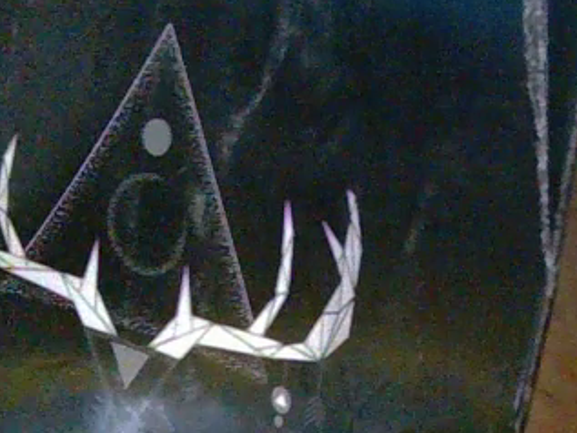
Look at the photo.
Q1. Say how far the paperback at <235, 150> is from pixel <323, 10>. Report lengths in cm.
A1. 2.2 cm

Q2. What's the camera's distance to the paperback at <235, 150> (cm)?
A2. 9.8 cm

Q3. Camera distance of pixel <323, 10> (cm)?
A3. 8.8 cm

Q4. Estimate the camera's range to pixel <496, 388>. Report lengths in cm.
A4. 7.5 cm

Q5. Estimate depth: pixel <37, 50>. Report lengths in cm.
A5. 11.6 cm

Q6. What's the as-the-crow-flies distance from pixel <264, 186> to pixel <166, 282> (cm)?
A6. 2.3 cm

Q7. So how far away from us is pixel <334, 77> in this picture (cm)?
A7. 8.7 cm

